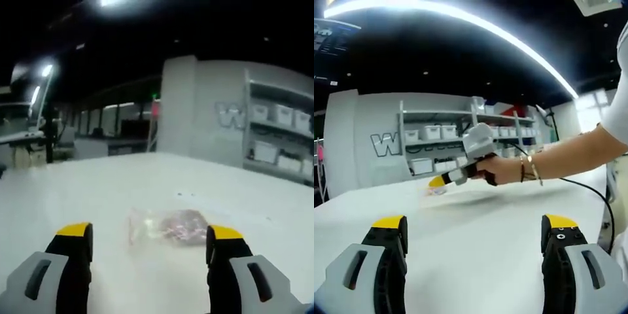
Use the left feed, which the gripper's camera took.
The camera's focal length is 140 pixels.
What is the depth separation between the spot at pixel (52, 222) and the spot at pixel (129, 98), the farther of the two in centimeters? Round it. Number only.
339

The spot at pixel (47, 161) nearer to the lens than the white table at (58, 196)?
no

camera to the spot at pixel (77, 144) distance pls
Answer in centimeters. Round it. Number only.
230

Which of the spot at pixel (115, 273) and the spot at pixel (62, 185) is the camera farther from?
spot at pixel (62, 185)

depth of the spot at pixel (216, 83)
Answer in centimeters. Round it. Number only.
226

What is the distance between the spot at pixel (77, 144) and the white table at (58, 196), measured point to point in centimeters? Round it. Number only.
244

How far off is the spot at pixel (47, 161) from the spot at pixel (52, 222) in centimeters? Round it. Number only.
53

